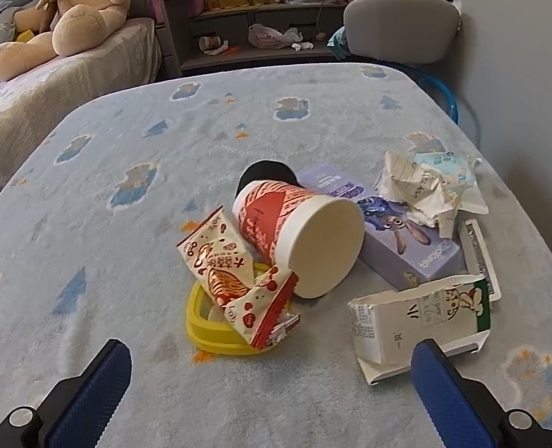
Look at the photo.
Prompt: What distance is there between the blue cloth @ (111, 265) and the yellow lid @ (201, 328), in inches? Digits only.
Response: 5

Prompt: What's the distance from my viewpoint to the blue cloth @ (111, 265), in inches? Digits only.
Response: 11

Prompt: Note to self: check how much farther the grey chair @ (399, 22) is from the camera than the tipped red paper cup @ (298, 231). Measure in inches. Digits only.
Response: 24

